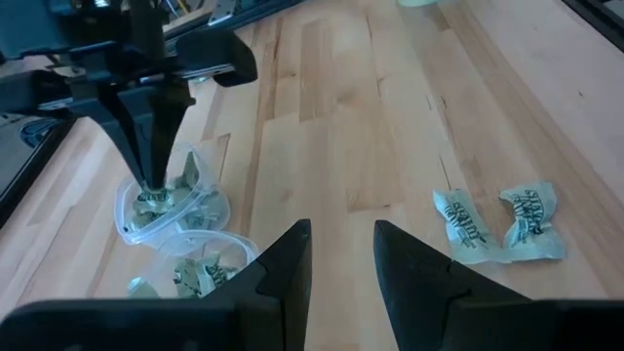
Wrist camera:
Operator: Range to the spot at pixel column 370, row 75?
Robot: about 0.340 metres
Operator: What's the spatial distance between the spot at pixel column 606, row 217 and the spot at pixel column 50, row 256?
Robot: about 0.506 metres
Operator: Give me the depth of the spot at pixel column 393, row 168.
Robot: about 0.258 metres
